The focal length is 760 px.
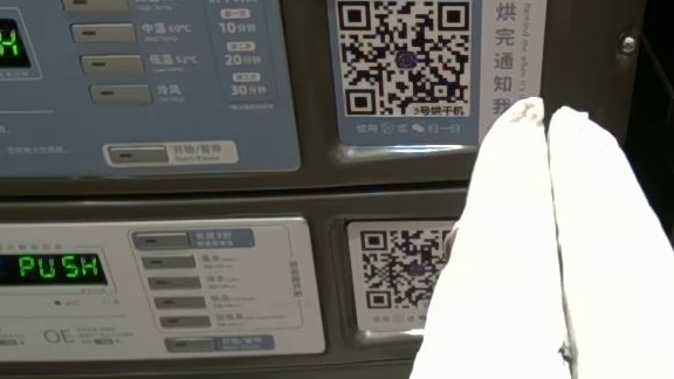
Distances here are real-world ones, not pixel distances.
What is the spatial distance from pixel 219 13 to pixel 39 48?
0.274 feet

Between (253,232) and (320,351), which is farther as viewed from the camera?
(320,351)

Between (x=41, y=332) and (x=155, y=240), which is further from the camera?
(x=41, y=332)

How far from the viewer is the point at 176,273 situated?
444 millimetres

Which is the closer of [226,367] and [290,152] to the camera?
[290,152]

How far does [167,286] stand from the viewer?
45.0 centimetres

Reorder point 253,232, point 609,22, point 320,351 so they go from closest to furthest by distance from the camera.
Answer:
point 609,22 < point 253,232 < point 320,351

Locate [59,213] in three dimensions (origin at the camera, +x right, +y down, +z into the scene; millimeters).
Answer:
(-140, 12, 426)

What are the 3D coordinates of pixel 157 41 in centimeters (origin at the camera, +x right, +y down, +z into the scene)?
(-7.7, -6.6, 35.9)

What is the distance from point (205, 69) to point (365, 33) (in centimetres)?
7.5

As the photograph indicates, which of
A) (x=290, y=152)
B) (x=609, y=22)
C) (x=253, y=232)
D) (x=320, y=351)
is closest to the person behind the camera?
(x=609, y=22)

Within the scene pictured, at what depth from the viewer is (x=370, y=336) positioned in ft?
1.541

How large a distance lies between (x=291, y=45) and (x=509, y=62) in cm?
10.1

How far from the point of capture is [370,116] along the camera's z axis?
0.377 metres

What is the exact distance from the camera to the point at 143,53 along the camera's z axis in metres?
0.363

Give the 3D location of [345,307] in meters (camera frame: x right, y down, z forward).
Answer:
(0.007, 0.068, 0.455)

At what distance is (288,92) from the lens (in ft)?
1.213

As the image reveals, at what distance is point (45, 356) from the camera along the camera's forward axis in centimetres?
49.6

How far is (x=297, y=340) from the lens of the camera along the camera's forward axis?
0.472 meters

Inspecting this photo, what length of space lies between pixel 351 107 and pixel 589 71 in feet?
0.387

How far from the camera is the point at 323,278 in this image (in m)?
0.442

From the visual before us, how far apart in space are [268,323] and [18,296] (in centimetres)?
13.8

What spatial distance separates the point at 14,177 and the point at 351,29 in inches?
7.42
